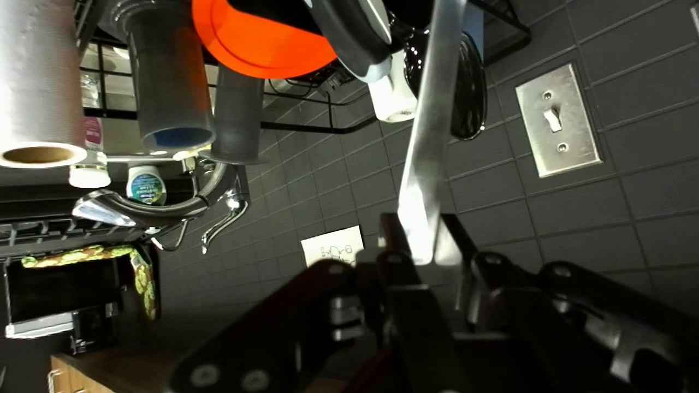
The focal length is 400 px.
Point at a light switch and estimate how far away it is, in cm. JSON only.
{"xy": [552, 105], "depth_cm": 44.6}
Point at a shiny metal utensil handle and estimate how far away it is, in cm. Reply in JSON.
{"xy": [426, 162], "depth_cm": 15.6}
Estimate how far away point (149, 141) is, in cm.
36.8
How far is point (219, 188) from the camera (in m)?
0.751
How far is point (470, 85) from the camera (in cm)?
25.3
